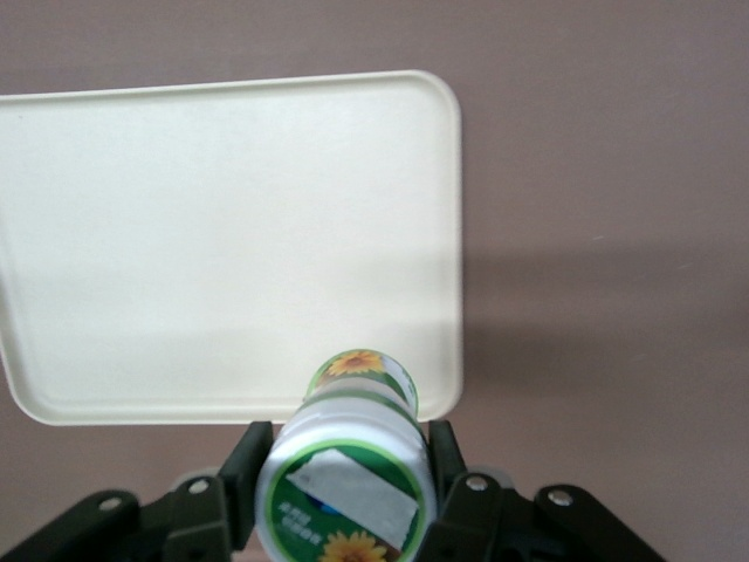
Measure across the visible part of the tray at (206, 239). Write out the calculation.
True size ~ 27.5 cm
Edge pixels: (226, 83), (234, 422)
Size in the image = sqrt((234 - 226)**2 + (422 - 83)**2) = 339 px
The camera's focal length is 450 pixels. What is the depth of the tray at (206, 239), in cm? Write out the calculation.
Distance from the camera = focal length * true size / size in the image = 450 * 27.5 / 339 = 36.5 cm
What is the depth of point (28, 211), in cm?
36.2
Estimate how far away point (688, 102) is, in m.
0.314
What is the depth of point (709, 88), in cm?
31.1
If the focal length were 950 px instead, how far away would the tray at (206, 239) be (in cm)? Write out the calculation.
Distance from the camera = focal length * true size / size in the image = 950 * 27.5 / 339 = 77.1 cm
